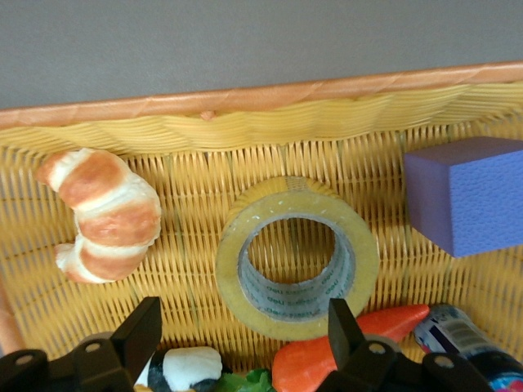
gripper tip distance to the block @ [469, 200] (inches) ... 5.8
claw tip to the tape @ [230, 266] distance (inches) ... 2.0
